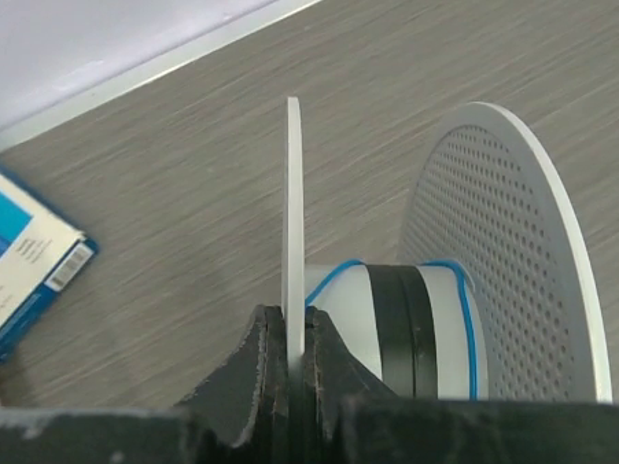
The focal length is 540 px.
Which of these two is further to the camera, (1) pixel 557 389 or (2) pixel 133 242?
(2) pixel 133 242

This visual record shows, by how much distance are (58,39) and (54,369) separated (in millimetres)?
269

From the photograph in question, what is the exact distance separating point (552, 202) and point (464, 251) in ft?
0.180

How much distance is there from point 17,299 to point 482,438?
16.13 inches

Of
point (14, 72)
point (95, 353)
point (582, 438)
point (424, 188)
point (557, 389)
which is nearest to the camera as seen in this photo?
point (582, 438)

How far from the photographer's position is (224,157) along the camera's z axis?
0.447m

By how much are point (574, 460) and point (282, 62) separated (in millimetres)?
475

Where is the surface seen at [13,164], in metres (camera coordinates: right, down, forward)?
(-0.253, -0.058, 0.458)

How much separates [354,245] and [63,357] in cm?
23.3

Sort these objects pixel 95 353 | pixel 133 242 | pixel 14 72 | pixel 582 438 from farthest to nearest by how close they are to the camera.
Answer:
pixel 14 72
pixel 133 242
pixel 95 353
pixel 582 438

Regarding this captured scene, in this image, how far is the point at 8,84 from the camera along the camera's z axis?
0.463 m

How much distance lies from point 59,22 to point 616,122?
1.497ft

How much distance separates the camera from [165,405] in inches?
14.86

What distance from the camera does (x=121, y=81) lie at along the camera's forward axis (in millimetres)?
485

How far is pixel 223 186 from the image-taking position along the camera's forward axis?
43.7 centimetres

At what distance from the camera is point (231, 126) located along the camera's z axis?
0.457 m

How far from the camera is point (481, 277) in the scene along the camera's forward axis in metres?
0.169

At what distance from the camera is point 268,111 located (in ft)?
1.510

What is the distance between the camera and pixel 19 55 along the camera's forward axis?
44.6cm

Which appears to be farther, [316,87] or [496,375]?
[316,87]

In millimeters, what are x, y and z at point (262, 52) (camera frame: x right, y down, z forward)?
(-41, -158, 482)

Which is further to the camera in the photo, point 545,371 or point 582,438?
point 545,371

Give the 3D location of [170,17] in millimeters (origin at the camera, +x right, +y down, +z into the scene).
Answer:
(-124, -191, 487)
